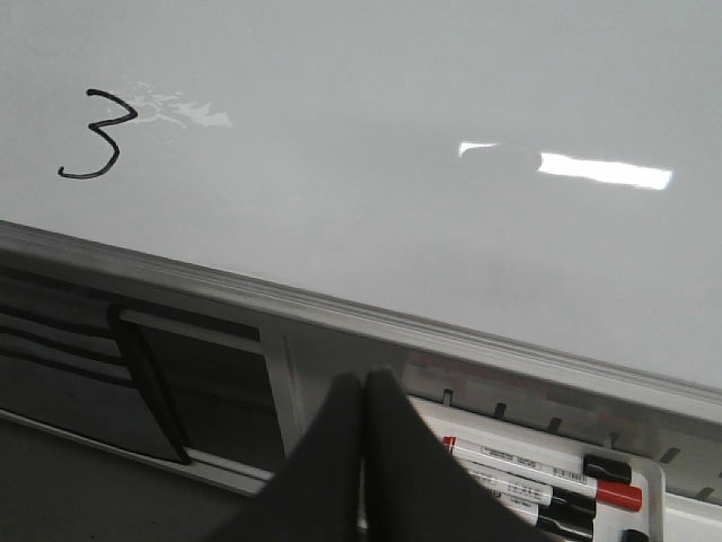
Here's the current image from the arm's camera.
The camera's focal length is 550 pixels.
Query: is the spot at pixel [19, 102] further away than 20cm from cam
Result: yes
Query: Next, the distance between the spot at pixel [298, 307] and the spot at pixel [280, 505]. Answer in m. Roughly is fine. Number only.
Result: 0.26
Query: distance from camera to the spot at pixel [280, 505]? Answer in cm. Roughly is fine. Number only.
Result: 7
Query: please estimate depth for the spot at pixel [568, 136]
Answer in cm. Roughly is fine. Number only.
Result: 28
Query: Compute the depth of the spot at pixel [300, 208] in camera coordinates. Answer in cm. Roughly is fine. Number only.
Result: 32
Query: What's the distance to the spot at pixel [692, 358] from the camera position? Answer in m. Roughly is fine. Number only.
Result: 0.28
